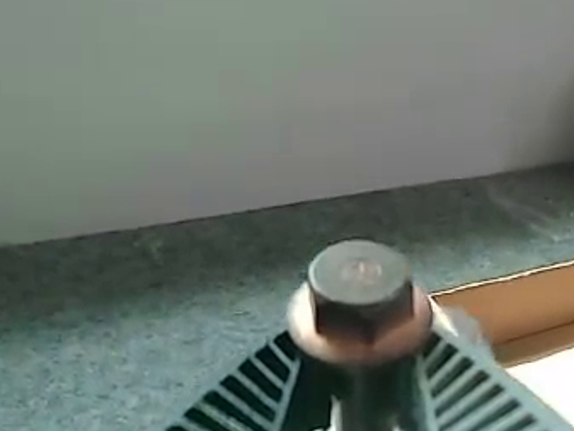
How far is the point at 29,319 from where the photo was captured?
451 millimetres

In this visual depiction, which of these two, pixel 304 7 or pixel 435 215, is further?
pixel 435 215

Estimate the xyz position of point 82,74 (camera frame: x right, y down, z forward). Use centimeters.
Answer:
(-12.1, -8.5, 47.8)

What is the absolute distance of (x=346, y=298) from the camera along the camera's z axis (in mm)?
108

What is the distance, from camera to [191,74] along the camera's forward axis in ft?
1.648

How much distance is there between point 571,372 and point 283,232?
0.216 metres

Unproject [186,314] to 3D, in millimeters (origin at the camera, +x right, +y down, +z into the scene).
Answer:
(-58, 57, 458)

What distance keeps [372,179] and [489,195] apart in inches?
3.84

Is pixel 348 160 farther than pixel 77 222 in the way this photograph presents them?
Yes

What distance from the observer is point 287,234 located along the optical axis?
21.21 inches

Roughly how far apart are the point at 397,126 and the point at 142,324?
0.248 meters

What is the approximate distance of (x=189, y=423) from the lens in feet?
0.328

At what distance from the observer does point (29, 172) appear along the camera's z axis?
0.497 metres

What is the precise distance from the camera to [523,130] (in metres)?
0.632

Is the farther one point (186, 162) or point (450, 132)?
point (450, 132)

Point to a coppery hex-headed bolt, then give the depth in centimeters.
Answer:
(358, 297), 10.7 centimeters

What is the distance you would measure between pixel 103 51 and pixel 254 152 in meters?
0.123

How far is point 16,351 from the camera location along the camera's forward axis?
1.399ft
